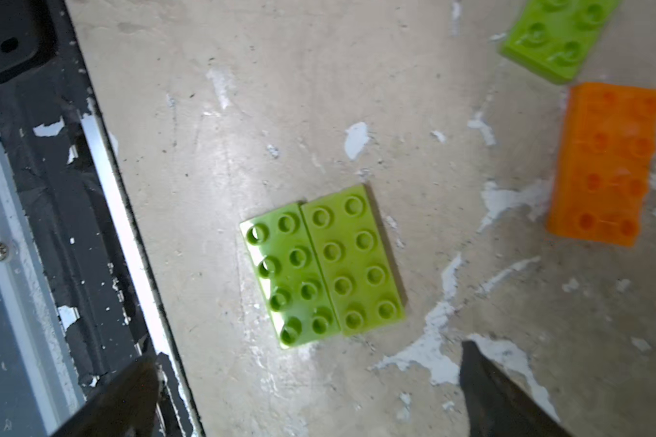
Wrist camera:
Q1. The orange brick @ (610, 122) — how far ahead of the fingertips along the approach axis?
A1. 7.5 cm

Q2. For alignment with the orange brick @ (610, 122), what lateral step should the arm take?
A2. Right by 12.9 cm

